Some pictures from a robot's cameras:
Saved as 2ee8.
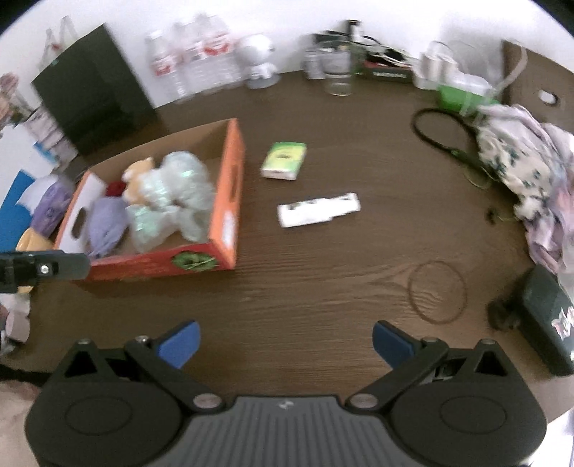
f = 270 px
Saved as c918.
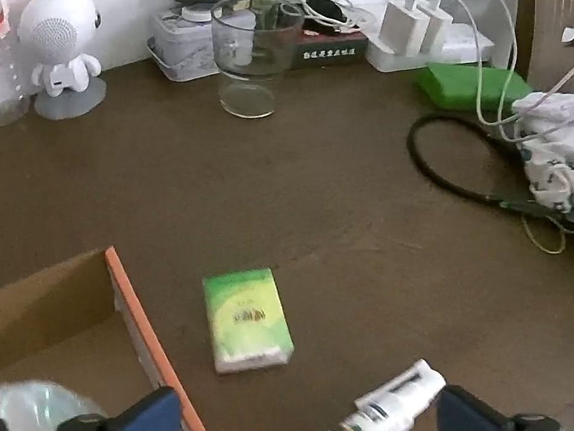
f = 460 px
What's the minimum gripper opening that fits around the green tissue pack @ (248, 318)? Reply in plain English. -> I'd say 51 mm.
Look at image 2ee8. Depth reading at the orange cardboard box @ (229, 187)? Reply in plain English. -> Somewhere near 331 mm.
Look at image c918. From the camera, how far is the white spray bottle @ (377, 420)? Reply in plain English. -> Approximately 271 mm.
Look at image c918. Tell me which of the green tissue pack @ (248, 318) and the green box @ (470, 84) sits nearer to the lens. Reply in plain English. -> The nearer one is the green tissue pack.
